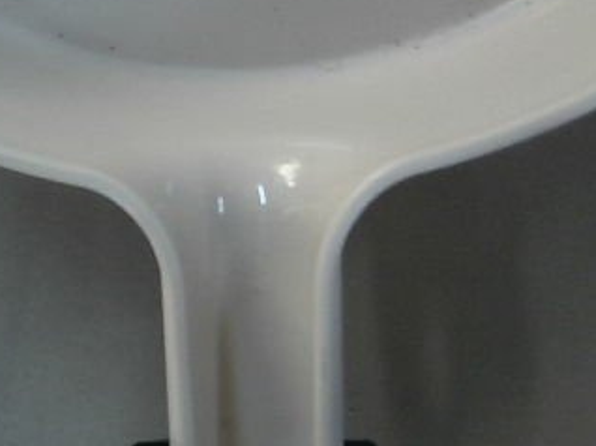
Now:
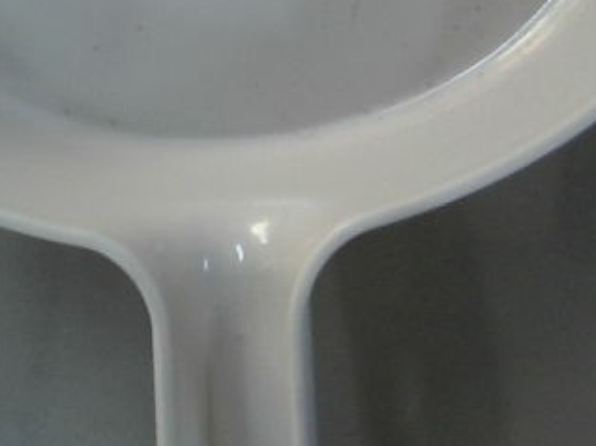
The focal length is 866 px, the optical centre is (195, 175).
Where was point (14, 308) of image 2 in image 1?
out of view
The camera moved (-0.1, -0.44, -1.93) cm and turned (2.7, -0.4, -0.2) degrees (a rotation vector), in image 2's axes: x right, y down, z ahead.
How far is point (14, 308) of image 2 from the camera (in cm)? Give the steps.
Match in image 1: out of view, so can't triangulate
Depth ~ 25.2 cm
